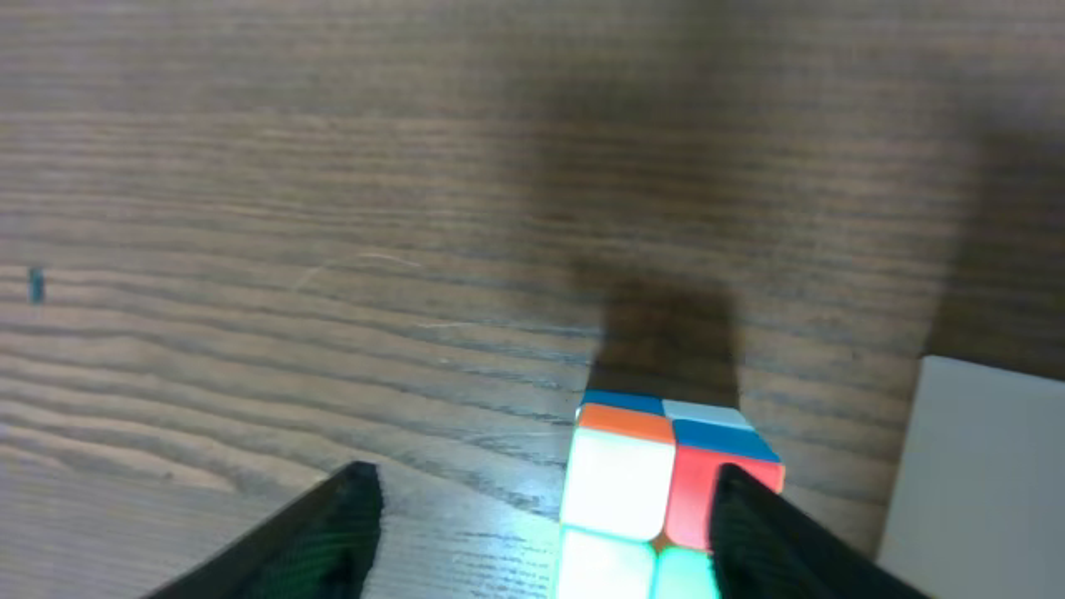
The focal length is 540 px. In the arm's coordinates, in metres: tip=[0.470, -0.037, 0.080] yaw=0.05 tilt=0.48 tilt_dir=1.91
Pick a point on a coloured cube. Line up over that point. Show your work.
Coloured cube: pixel (653, 448)
Going straight down, the gripper lands at: (571, 403)
Gap right in the picture: about 0.023 m
Gap up in the picture: about 0.000 m
Picture right, in the arm's axes = (cos(yaw), sin(yaw)) = (cos(0.05), sin(0.05)) = (0.999, 0.050)
Picture up, in the arm's axes = (-sin(yaw), cos(yaw)) = (-0.050, 0.999)
Move = gap right * picture right + gap up * picture up = 0.023 * (0.999, 0.050) + 0.000 * (-0.050, 0.999) = (0.023, 0.001) m
Goal = tip + move = (0.470, -0.037) + (0.023, 0.001) = (0.493, -0.036) m
Length of the move = sqrt(0.023^2 + 0.001^2) = 0.023 m
Lined up before the move (within 0.02 m)? 0.023 >= 0.02, so no
